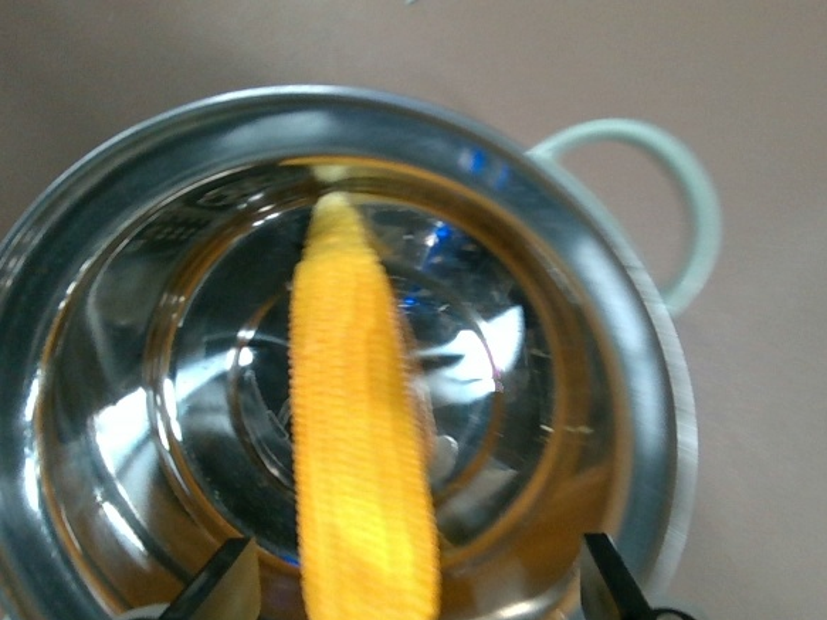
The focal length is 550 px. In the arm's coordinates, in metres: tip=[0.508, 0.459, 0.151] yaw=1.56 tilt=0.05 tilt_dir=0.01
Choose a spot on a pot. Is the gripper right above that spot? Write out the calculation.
Pot: at (656, 397)
Spot straight below the gripper: (429, 464)
Offset right in the image ≈ 0.079 m
Offset up in the image ≈ 0.036 m
Image right, in the arm's axes = (cos(yaw), sin(yaw)) = (cos(1.56), sin(1.56)) = (0.011, 1.000)
Image up, in the arm's axes = (-sin(yaw), cos(yaw)) = (-1.000, 0.011)
Move = offset right * image right + offset up * image up = 0.079 * (0.011, 1.000) + 0.036 * (-1.000, 0.011) = (-0.035, 0.079) m
Target = tip + move = (0.508, 0.459) + (-0.035, 0.079) = (0.473, 0.538) m
Length of the move = sqrt((-0.035)^2 + 0.079^2) = 0.086 m
Lined up (within 0.02 m)? 0.086 >= 0.02, so no
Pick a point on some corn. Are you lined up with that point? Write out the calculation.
Corn: at (353, 426)
Spot straight below the gripper: (429, 464)
Offset right in the image ≈ -0.028 m
Offset up in the image ≈ 0.018 m
Image right, in the arm's axes = (cos(yaw), sin(yaw)) = (cos(1.56), sin(1.56)) = (0.011, 1.000)
Image up, in the arm's axes = (-sin(yaw), cos(yaw)) = (-1.000, 0.011)
Move = offset right * image right + offset up * image up = -0.028 * (0.011, 1.000) + 0.018 * (-1.000, 0.011) = (-0.018, -0.028) m
Target = tip + move = (0.508, 0.459) + (-0.018, -0.028) = (0.490, 0.431) m
Length of the move = sqrt((-0.018)^2 + (-0.028)^2) = 0.033 m
Lined up (within 0.02 m)? 0.033 >= 0.02, so no
